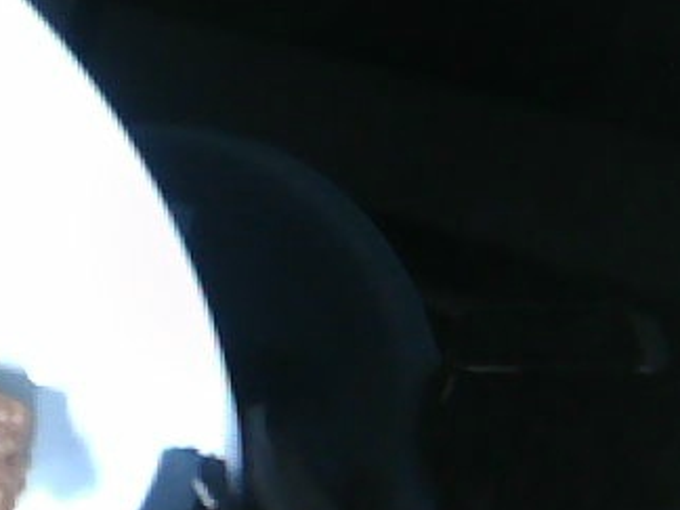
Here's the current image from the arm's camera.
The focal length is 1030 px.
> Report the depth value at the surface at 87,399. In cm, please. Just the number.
12.7
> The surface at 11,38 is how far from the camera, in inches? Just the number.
4.4
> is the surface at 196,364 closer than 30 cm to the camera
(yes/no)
Yes
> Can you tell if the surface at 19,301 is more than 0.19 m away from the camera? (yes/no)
No
